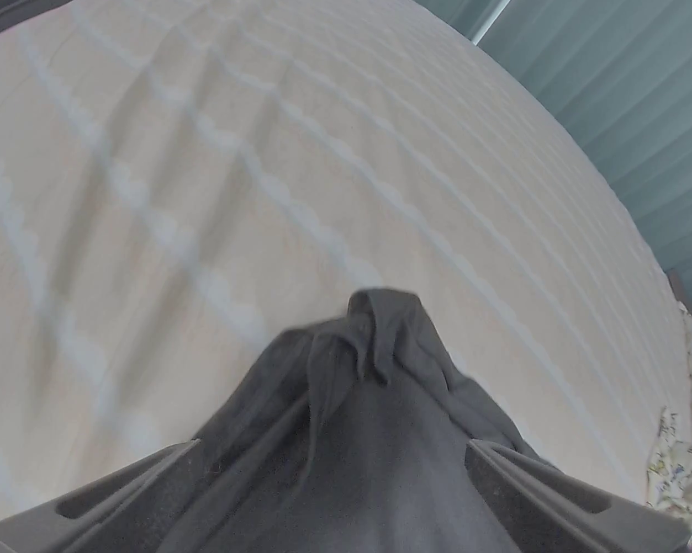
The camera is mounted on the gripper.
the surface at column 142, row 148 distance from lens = 0.159 m
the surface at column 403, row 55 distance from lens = 0.409 m
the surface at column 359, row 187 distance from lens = 0.219 m
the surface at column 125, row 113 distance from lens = 0.164 m
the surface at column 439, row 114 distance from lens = 0.344 m
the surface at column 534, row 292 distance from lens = 0.263 m
